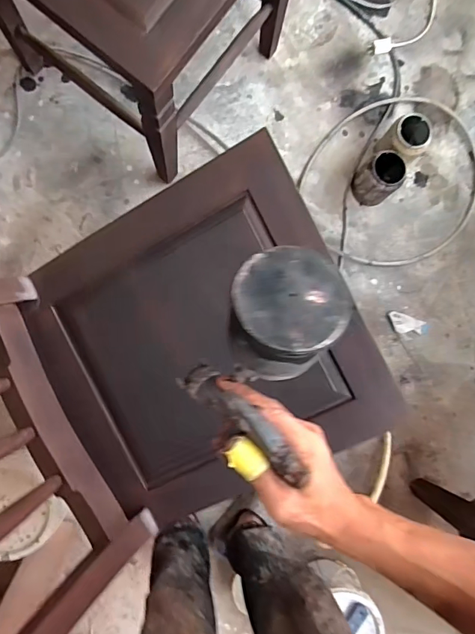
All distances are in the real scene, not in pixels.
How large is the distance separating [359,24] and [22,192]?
1008 mm

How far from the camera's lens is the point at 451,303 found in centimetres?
125.1

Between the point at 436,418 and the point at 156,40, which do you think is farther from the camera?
the point at 436,418

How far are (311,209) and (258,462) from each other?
0.977 meters

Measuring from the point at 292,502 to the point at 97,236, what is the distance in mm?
494

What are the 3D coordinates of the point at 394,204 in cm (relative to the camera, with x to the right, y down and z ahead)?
(43.1, -30.8, 125.6)

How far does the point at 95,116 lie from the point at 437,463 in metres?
1.260

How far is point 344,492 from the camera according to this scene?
0.382m

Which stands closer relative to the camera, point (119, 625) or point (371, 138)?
point (119, 625)

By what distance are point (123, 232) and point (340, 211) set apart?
72.6 centimetres

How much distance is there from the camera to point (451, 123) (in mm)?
1287

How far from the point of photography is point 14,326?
0.652 meters

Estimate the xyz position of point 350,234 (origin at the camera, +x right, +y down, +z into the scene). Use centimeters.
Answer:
(30.2, -21.9, 122.6)

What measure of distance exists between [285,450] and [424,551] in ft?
0.473

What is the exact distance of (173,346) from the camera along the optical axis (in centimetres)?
71.9

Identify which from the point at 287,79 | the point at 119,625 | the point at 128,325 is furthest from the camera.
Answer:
the point at 287,79

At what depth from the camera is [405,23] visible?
1.291 meters

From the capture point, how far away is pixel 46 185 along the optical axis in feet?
3.870

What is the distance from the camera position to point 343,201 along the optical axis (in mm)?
1237

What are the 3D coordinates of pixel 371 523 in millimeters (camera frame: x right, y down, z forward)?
(109, 167, 364)

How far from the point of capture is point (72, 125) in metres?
1.169

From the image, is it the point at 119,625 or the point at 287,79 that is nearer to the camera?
the point at 119,625

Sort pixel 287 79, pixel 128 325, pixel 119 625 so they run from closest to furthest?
1. pixel 128 325
2. pixel 119 625
3. pixel 287 79
